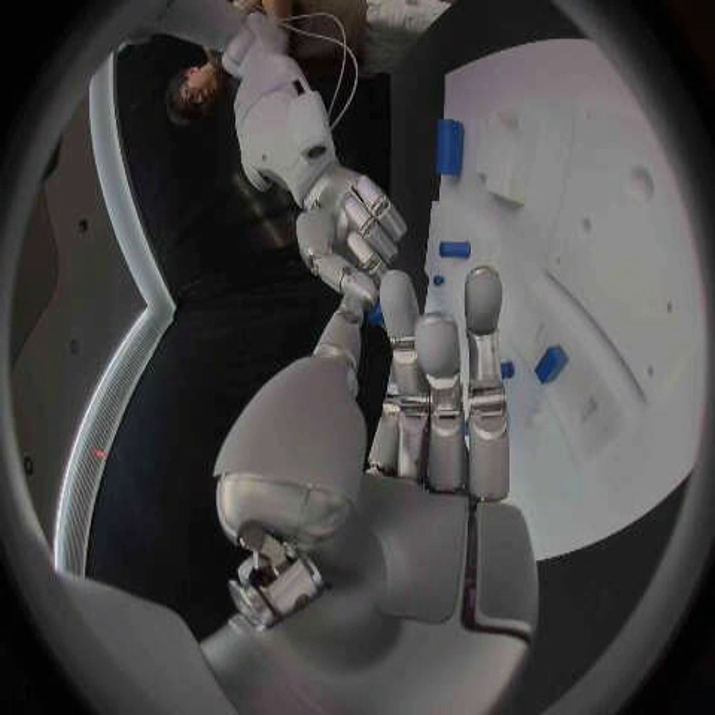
* **viewer distance to the surface at 188,300:** 102.6 cm.
* **the surface at 520,222 distance from lens:** 13.2 cm.
* **the surface at 520,437 camera range:** 15.7 cm.
* **the surface at 221,316 ↔ the surface at 483,237 distance:** 118.6 cm.
* **direct distance the surface at 520,222–the surface at 526,277:** 4.2 cm.
* **the surface at 478,183 depth from viewpoint:** 17.4 cm.
* **viewer distance to the surface at 483,237:** 18.7 cm.
